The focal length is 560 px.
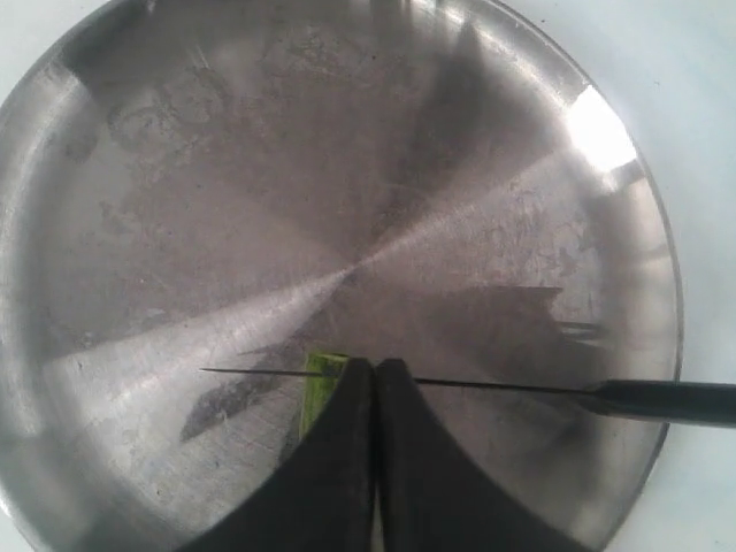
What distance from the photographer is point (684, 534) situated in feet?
0.72

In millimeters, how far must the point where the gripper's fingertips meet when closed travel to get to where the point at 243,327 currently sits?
97

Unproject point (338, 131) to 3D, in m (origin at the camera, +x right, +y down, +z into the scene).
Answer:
(-0.012, -0.049, 0.235)

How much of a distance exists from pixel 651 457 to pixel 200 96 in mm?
229

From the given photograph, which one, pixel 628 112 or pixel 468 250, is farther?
pixel 628 112

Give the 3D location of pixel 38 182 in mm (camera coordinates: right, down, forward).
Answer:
(-115, -24, 201)

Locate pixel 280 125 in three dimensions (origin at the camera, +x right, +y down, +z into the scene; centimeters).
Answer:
(-3.5, -5.1, 23.0)

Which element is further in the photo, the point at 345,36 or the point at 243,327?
the point at 345,36

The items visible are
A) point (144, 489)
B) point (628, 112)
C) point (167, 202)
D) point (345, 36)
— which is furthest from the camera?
point (628, 112)

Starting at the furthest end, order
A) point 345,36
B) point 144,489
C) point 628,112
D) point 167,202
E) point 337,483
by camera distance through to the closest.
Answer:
point 628,112, point 345,36, point 167,202, point 144,489, point 337,483

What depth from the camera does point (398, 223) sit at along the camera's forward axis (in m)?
0.23

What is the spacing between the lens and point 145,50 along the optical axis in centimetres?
22.2

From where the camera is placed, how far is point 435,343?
0.22 m

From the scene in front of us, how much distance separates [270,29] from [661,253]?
0.19 m

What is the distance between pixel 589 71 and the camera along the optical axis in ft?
0.91

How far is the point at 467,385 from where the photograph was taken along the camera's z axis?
0.713ft

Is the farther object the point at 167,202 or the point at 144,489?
the point at 167,202

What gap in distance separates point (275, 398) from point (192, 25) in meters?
0.15

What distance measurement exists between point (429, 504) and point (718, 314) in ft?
0.77

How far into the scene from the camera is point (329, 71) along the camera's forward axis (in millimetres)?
242

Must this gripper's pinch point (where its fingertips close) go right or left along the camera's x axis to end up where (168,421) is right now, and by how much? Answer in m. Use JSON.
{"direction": "left", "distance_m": 0.068}

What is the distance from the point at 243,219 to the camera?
0.709 feet

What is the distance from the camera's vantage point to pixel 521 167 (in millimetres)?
248

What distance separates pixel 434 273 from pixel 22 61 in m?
0.18

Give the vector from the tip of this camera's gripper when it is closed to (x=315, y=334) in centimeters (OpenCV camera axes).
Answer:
(-2.1, -0.1, 9.1)

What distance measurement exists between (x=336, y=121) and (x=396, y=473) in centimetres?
18.1

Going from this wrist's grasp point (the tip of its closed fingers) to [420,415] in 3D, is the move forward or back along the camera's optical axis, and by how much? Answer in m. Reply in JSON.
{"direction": "back", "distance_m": 0.028}
